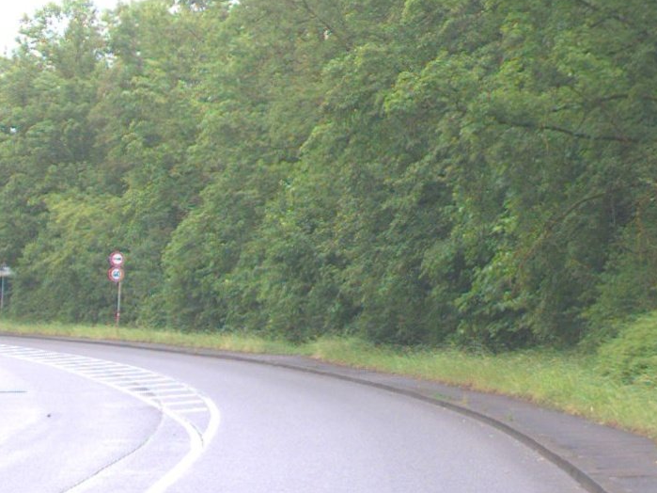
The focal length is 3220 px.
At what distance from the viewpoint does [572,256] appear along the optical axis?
7066 cm

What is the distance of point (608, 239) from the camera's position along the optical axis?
220ft

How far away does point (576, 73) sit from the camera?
68527 millimetres

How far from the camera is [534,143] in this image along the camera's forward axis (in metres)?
67.6
